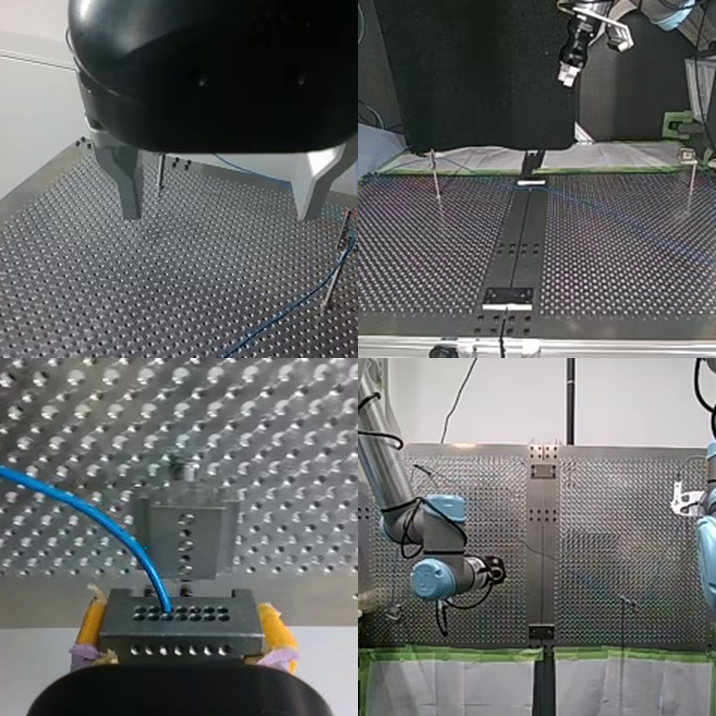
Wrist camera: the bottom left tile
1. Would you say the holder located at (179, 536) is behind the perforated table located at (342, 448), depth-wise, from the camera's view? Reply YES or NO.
NO
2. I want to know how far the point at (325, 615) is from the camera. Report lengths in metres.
0.381 m
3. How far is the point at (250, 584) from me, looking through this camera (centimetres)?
36.1 cm
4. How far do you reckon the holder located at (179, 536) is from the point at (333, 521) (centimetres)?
17.4 cm
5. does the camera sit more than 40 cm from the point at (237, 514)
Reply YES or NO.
NO
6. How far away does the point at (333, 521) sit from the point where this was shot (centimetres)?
32.2 cm
